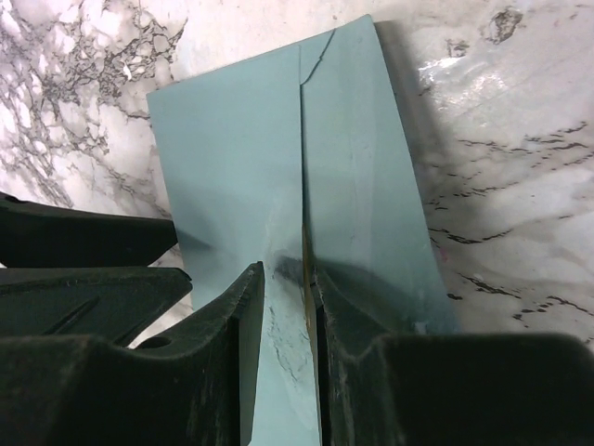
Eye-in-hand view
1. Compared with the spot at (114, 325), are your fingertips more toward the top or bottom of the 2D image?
Top.
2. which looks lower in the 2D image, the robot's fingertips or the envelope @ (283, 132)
The robot's fingertips.
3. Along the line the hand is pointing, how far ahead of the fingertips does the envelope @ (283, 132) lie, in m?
Approximately 0.039 m.
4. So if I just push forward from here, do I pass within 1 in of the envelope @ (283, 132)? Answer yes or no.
No.
